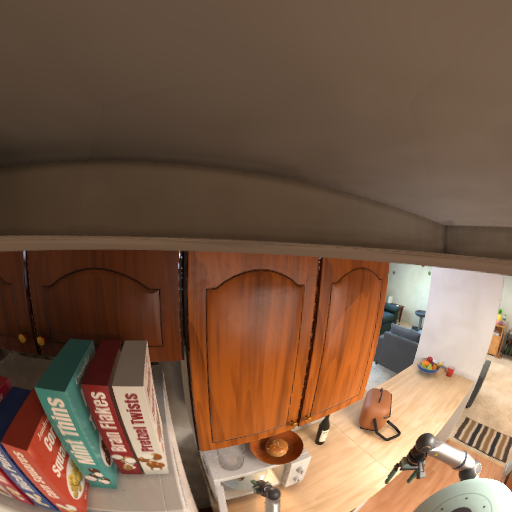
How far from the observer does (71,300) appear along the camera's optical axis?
1.378 feet

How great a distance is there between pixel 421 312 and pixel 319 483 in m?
6.00

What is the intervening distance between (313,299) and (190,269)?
0.40 metres

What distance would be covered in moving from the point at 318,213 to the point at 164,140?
0.78 m

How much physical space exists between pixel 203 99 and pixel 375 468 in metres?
1.78

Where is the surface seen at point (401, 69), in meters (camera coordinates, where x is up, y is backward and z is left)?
(0.303, -0.222, -0.237)

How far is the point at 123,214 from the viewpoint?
0.74 m

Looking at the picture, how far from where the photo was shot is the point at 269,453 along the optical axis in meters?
0.75

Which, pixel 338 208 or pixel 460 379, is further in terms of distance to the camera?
pixel 460 379

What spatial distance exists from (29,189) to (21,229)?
0.17 metres

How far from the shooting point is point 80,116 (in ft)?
1.19

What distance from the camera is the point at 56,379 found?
215 mm

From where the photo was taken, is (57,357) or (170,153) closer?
(57,357)

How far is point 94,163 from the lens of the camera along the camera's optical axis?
2.197ft

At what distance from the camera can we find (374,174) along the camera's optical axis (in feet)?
2.58

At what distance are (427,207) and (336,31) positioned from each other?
1.44 m

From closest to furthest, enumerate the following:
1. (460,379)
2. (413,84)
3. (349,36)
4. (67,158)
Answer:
1. (349,36)
2. (413,84)
3. (67,158)
4. (460,379)

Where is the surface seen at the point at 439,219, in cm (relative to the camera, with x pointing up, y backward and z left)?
(32.4, -152.3, -162.9)

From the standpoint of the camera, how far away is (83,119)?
37.9cm

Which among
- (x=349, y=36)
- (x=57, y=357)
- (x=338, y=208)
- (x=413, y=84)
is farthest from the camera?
(x=338, y=208)

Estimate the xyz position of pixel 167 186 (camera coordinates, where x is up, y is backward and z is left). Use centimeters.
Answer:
(26.9, -79.9, 34.2)

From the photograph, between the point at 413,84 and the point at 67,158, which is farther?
the point at 67,158

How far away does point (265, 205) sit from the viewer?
3.171ft
